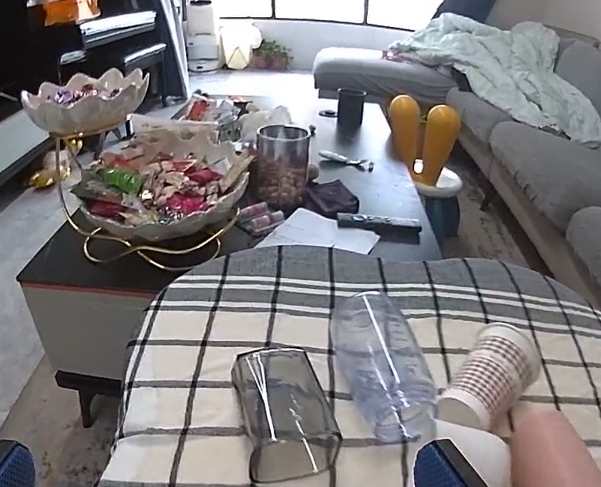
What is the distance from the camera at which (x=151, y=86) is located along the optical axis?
3.019 meters

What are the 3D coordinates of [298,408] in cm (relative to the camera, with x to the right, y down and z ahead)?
(0.0, 11.3, 30.3)

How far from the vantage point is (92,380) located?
736 mm

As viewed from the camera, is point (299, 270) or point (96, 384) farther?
point (96, 384)

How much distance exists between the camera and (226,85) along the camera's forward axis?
362.3 cm

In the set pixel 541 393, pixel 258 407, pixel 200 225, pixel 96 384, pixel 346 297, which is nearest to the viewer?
pixel 258 407

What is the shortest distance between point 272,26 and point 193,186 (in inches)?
163.43

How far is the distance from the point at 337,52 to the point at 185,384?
8.898ft

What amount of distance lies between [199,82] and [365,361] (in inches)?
147.63

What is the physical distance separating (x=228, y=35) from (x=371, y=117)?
11.006 ft

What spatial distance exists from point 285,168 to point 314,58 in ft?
13.116

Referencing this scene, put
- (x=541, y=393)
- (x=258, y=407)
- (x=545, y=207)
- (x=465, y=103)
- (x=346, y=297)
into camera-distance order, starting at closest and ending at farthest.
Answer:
(x=258, y=407) < (x=541, y=393) < (x=346, y=297) < (x=545, y=207) < (x=465, y=103)

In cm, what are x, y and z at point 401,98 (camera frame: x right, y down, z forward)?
(31.3, -44.0, 132.7)

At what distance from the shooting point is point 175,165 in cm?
76.4

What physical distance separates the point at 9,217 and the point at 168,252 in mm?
1389

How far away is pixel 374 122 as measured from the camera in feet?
4.749

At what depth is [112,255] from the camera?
690mm

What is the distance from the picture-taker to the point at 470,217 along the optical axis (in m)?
1.799

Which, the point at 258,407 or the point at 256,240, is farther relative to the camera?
the point at 256,240

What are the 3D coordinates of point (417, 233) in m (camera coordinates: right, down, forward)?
(0.212, -0.022, 0.818)

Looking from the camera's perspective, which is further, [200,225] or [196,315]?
[200,225]

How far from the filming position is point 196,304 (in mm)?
467

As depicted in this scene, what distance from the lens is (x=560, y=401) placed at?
38.7 centimetres
